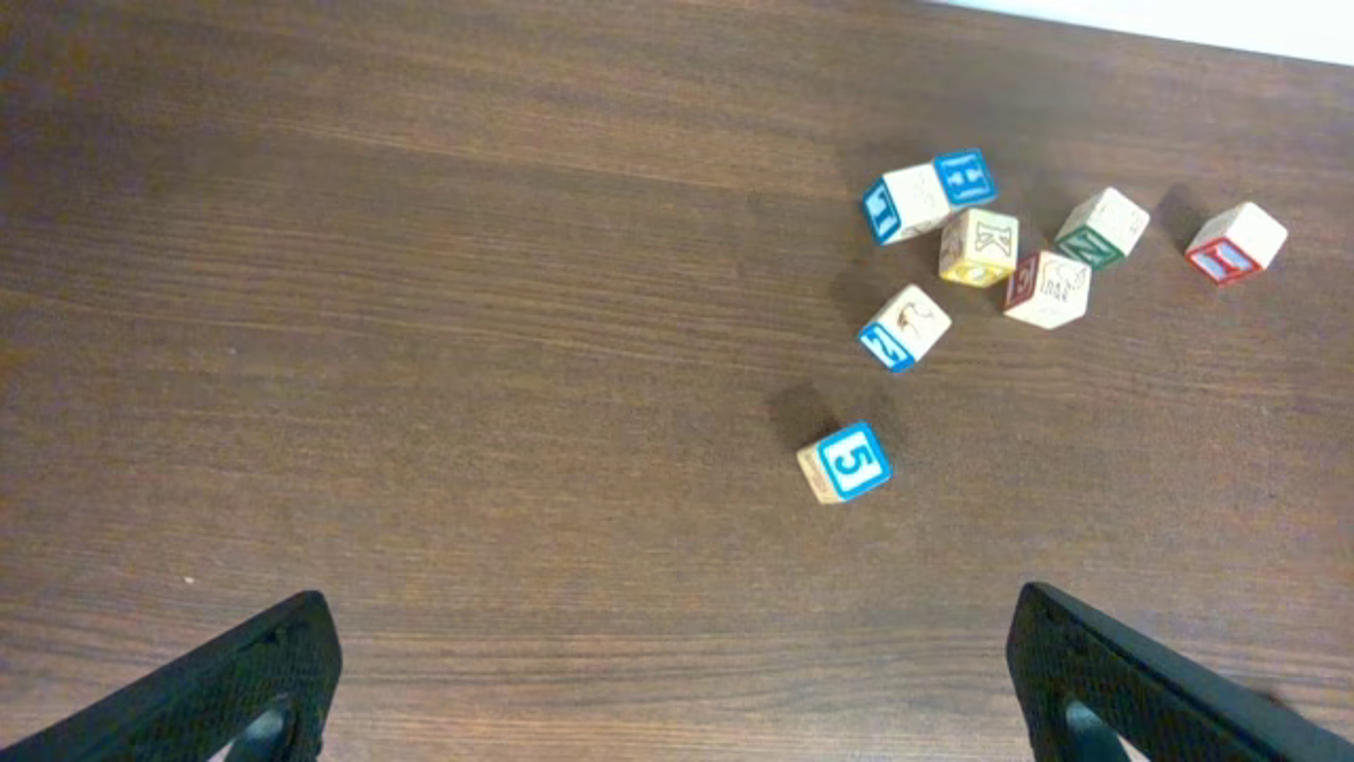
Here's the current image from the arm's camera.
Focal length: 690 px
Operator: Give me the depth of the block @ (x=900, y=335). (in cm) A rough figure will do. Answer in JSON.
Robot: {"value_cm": 35}
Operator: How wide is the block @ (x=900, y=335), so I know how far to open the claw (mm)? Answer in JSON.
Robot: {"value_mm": 40}
